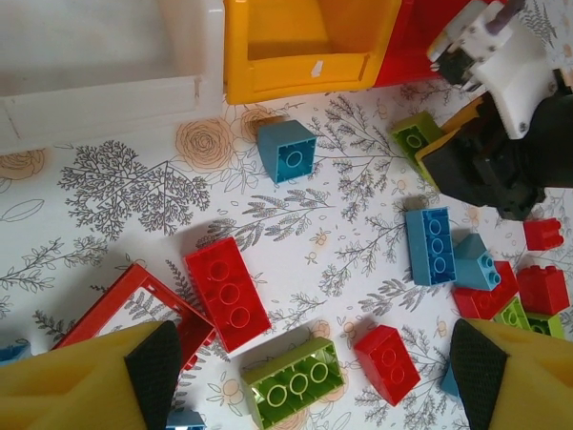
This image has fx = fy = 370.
end effector tip to the yellow container near x=305, y=30 distance - 0.269 m
gripper tip distance to the blue lego near x=287, y=150 - 0.179 m
